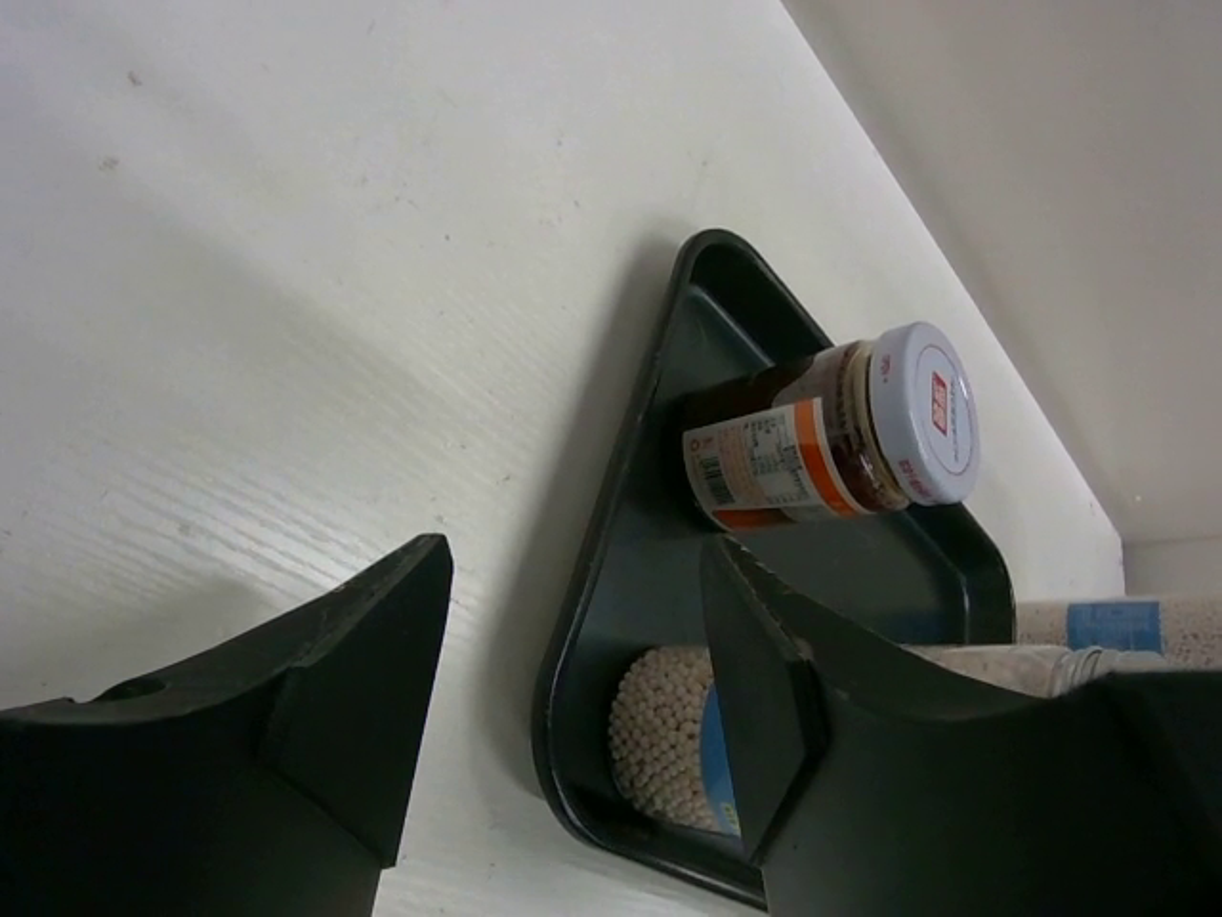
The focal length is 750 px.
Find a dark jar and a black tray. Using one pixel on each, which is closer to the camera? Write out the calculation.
Dark jar: at (860, 428), depth ≈ 23.7 cm
Black tray: at (919, 574), depth ≈ 43.4 cm
Comparison: 23.7 < 43.4
Closer to the camera: dark jar
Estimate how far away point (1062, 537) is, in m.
0.655
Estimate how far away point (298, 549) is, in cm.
18.6
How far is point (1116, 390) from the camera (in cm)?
67.1
